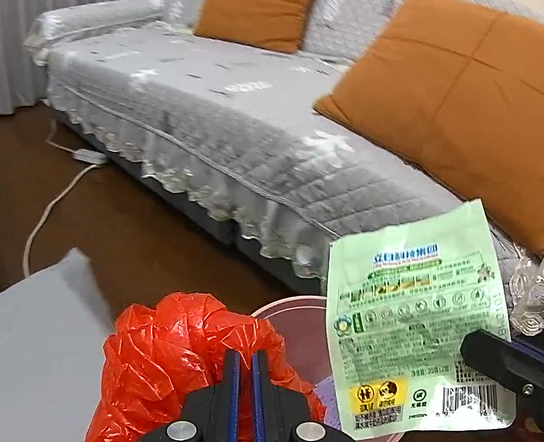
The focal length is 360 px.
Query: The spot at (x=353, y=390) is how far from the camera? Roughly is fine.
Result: 18 cm
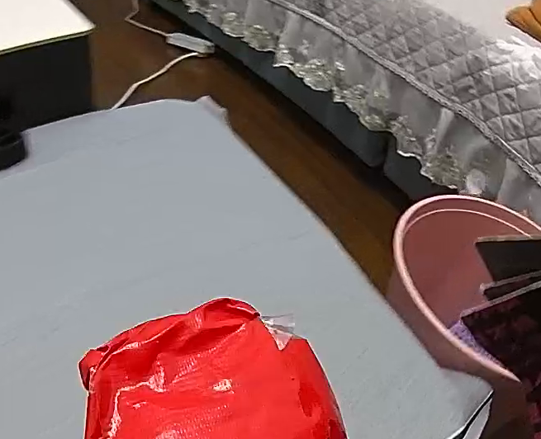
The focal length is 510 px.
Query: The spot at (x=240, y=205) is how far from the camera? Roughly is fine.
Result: 43 cm
